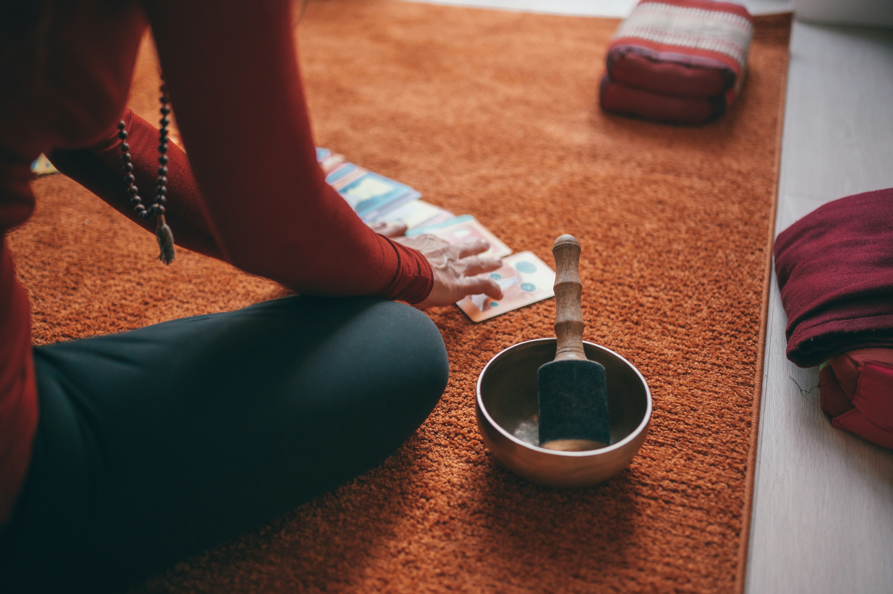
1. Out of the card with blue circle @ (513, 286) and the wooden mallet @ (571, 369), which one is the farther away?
The card with blue circle is deeper.
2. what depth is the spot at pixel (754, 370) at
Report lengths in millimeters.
Somewhere near 661 millimeters.
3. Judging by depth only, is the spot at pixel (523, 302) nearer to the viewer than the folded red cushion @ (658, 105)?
yep
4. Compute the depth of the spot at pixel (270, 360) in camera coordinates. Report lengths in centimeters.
49 centimeters from the camera.
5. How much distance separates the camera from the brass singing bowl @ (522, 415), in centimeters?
Depth: 60 centimeters.
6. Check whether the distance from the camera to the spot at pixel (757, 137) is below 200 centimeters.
yep
